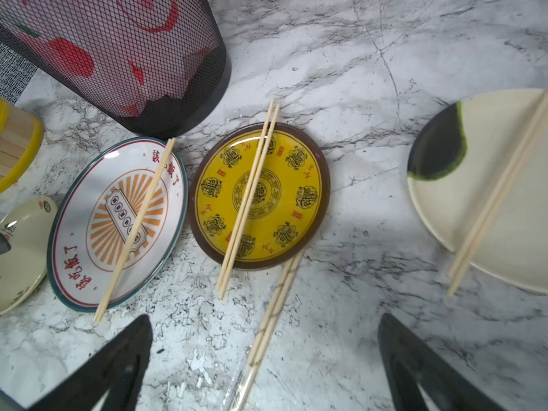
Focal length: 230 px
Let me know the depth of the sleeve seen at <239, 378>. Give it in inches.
Approx. 7.7 in
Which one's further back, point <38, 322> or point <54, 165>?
Point <54, 165>
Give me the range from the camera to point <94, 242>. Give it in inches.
Approx. 11.2 in
